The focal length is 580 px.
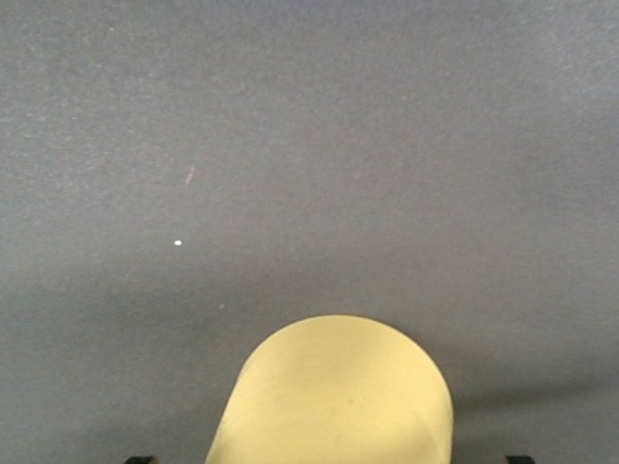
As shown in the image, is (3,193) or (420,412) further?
(3,193)

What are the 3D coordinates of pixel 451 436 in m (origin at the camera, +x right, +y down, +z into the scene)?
(0.045, 0.065, 0.178)

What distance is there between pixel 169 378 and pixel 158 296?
2.9 cm

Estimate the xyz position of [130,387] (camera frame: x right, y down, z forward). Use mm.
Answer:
(-61, 54, 202)

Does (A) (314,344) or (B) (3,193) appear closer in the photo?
(A) (314,344)

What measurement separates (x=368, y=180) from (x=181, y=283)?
0.228 ft

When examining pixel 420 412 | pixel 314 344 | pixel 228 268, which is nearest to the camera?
pixel 420 412

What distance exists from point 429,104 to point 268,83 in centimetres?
4.9

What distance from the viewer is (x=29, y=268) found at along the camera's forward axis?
0.199 m

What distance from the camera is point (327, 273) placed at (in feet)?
0.612

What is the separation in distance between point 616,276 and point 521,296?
0.099 ft

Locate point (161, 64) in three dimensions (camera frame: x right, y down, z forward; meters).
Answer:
(-0.044, -0.050, 0.183)

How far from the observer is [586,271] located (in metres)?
0.176

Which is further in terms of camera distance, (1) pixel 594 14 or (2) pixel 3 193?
(2) pixel 3 193

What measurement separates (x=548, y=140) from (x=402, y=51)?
0.051 meters

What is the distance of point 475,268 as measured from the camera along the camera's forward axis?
0.180 m

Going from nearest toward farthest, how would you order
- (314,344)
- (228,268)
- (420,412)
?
(420,412) < (314,344) < (228,268)

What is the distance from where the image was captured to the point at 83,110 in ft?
0.617

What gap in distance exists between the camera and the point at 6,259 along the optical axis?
200 mm

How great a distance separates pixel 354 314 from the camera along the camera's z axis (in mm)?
187

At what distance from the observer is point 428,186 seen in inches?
7.02

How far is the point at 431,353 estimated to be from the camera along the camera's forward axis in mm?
186

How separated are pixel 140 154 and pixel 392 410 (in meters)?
0.110
